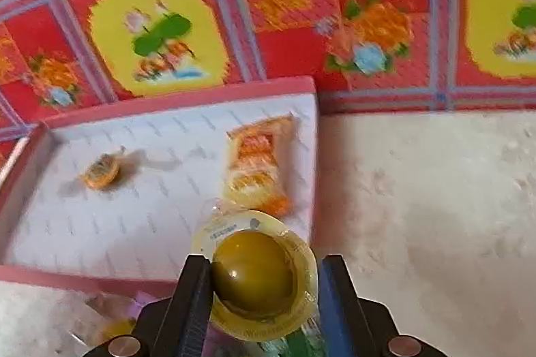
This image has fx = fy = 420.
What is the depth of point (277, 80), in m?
0.33
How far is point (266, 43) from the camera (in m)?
0.31
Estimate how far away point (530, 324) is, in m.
0.18
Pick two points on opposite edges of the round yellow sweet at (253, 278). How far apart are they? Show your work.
Physical size ≈ 2.8 cm
Edges: (246, 229), (259, 320)
Size in pixels = √((259 − 246)² + (320 − 229)²) = 92 px
